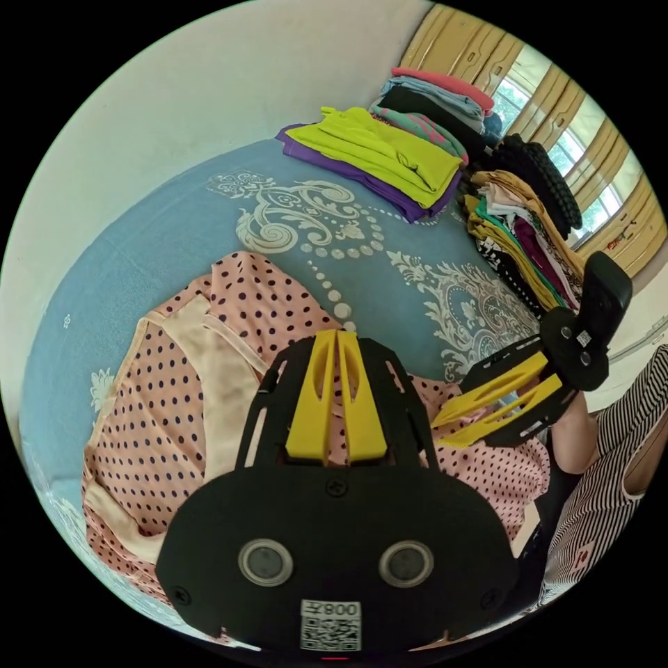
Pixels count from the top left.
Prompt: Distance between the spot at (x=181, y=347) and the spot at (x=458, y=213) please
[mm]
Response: 756 mm.

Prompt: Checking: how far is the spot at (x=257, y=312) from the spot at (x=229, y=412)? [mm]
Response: 112 mm.

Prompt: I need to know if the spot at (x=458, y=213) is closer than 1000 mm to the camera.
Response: Yes.

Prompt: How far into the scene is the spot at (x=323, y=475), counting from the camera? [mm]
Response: 50 mm.

